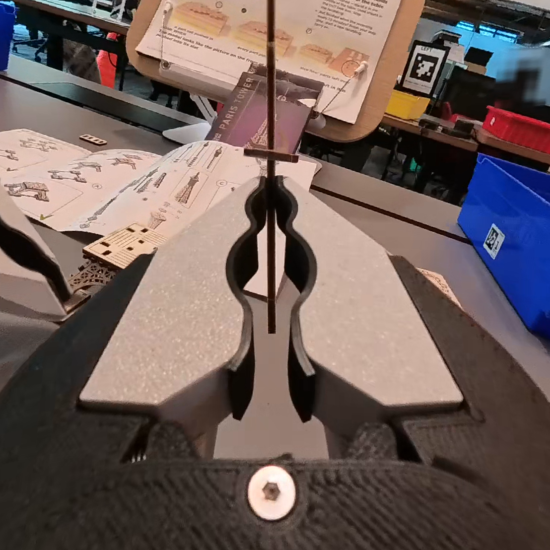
camera to point <368, 296> distance pls
Use mm.
Depth: 85 millimetres.
If I drew a straight line from point <81, 176> to point <130, 510>, how long would it be, in mm?
Best guess: 357 millimetres.
Which has the larger distance to the camera, point <14, 328> or point <230, 223>?
Farther: point <14, 328>
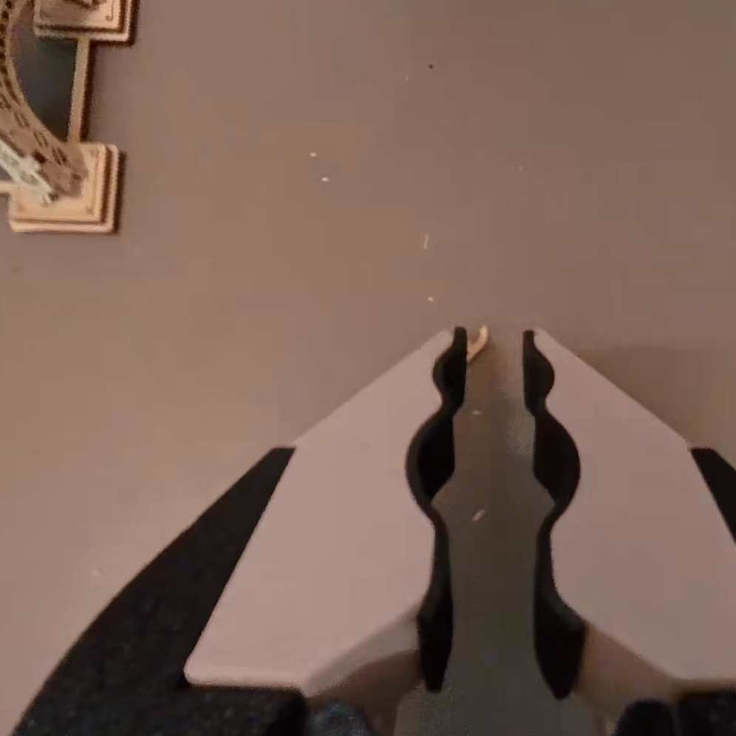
camera to point <543, 341> distance pls
Use mm.
Depth: 122 millimetres.
If I drew a straight line from point <347, 625> to point <557, 405>, how long would it be, in mm?
Best guess: 53 millimetres.
Which has the larger distance to the camera, point <669, 485> or point <304, 55>?
Farther: point <304, 55>
